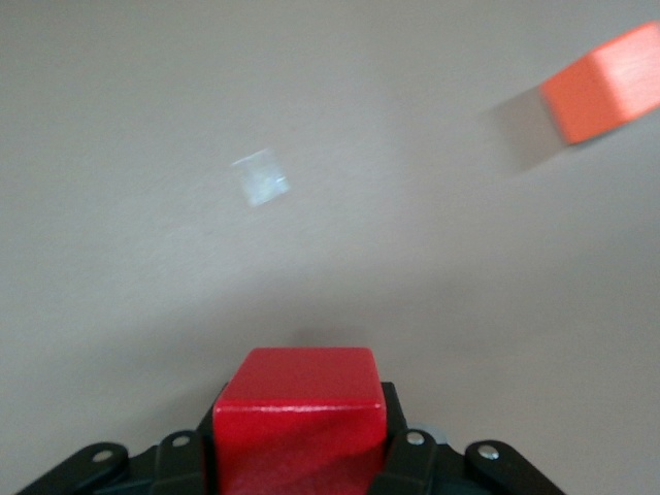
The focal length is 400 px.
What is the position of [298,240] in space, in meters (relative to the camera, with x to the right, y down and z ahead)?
(-0.021, -0.007, 0.241)

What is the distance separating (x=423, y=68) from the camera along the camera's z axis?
0.26 meters

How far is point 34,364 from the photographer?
8.36 inches

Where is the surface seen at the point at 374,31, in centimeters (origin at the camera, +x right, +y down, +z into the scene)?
(2.7, -14.3, 25.7)

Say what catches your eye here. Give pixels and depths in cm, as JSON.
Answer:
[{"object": "block", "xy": [299, 407], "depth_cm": 11.0}]

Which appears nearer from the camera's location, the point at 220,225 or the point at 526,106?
the point at 220,225

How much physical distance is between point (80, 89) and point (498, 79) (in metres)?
0.26

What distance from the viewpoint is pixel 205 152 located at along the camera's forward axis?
0.768 ft

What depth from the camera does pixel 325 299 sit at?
0.796 ft

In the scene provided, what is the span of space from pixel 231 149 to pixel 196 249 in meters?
0.06

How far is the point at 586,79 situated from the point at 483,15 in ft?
0.27

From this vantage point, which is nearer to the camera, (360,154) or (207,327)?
(207,327)

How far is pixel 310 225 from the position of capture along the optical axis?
0.24 meters

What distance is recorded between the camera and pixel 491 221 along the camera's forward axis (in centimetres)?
26.5

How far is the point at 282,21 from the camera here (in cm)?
24.6

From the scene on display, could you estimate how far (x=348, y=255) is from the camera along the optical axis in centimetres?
24.6

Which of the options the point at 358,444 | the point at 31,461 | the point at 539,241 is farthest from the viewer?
the point at 539,241

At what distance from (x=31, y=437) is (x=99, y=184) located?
0.14m
